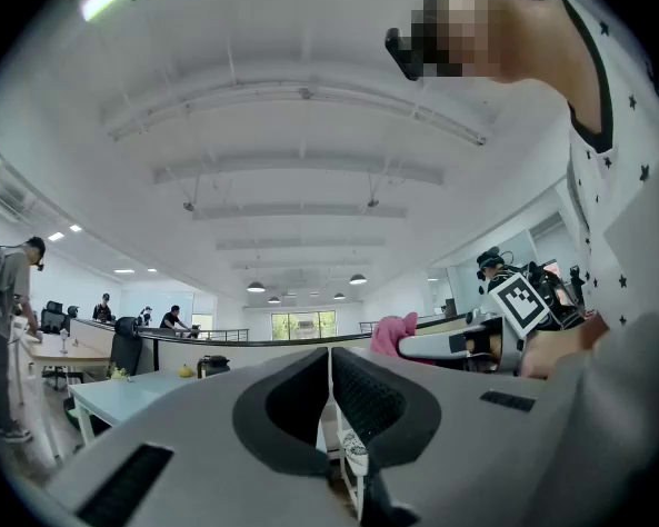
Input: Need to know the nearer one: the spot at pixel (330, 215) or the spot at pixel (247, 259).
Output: spot at pixel (330, 215)
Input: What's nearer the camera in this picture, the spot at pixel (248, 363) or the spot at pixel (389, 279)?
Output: spot at pixel (248, 363)
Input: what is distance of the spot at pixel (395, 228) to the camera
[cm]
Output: 490
